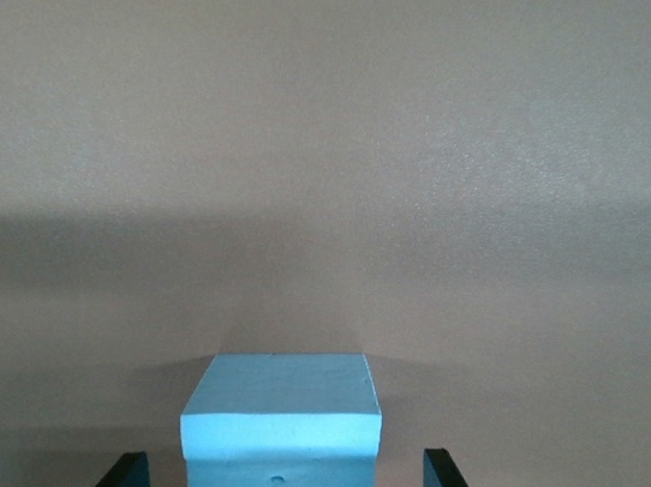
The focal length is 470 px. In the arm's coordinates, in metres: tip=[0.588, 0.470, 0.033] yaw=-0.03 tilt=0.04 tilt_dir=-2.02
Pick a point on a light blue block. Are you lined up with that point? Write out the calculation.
Light blue block: pixel (281, 428)
Where the gripper would land: (286, 458)
Error right in the picture ≈ 0.000 m
Error up in the picture ≈ 0.025 m
Picture right, in the arm's axes = (cos(yaw), sin(yaw)) = (cos(-0.03), sin(-0.03)) = (1.000, -0.030)
Picture up, in the arm's axes = (-sin(yaw), cos(yaw)) = (0.030, 1.000)
Move = error right × picture right + error up × picture up = 0.000 × (1.000, -0.030) + 0.025 × (0.030, 1.000) = (0.001, 0.025) m
Target = tip + move = (0.588, 0.470) + (0.001, 0.025) = (0.589, 0.495) m
Length of the move = √(0.001² + 0.025²) = 0.025 m
Lined up (within 0.02 m)? 0.025 ≥ 0.02, so no
